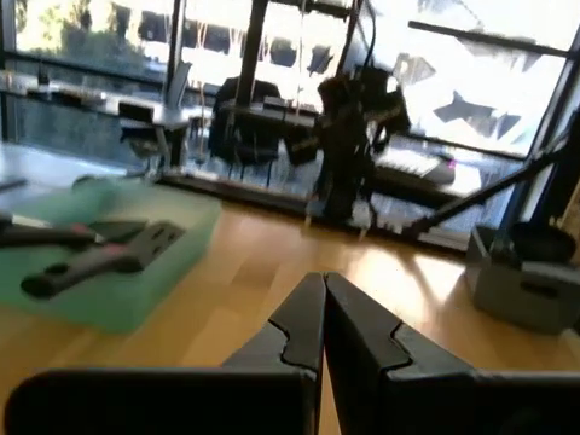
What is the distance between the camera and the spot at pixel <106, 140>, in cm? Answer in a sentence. The spot at pixel <106, 140> has a depth from the camera of 363.8 cm.
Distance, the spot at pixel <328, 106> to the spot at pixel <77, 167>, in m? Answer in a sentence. The straight-line distance between the spot at pixel <328, 106> and the spot at pixel <77, 167> is 3.696 m.
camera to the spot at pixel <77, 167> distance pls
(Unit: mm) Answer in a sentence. Looking through the camera, the spot at pixel <77, 167> is about 3649 mm away.
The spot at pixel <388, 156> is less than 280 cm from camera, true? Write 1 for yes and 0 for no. 1
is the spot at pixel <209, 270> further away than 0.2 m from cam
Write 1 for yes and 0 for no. 1
